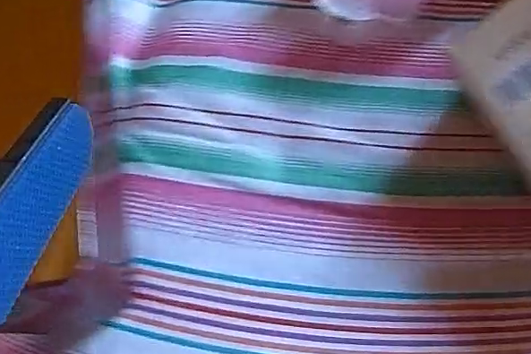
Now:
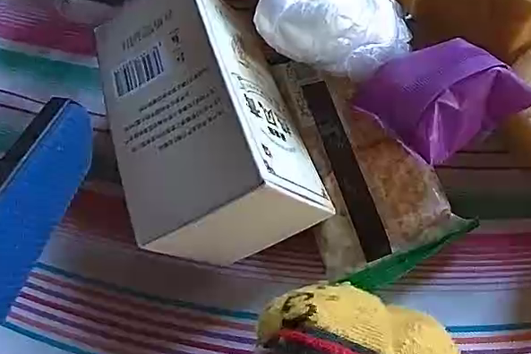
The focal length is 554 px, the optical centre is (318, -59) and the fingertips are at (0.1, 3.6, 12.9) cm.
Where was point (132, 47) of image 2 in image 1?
[505, 60]
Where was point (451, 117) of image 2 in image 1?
out of view
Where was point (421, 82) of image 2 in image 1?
out of view
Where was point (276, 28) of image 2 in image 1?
out of view
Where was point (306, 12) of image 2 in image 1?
out of view
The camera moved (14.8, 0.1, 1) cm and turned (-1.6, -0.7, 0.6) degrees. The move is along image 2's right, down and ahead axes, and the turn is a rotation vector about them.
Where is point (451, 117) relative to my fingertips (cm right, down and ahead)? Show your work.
In image 1: out of view, so can't triangulate
Depth ~ 17.8 cm
Right of the camera ~ 4.5 cm
Down from the camera ~ 6.0 cm
Offset = (right, down, depth) - fingertips = (4.5, 6.0, 17.8) - (0.1, 3.6, 12.9) = (4.4, 2.4, 4.9) cm
If I closed now, would that point be between the fingertips? no
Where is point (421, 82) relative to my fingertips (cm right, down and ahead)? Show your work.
In image 1: out of view, so can't triangulate
Depth ~ 18.6 cm
Right of the camera ~ 3.6 cm
Down from the camera ~ 4.9 cm
Offset = (right, down, depth) - fingertips = (3.6, 4.9, 18.6) - (0.1, 3.6, 12.9) = (3.5, 1.3, 5.7) cm
If I closed now, would that point be between the fingertips? no
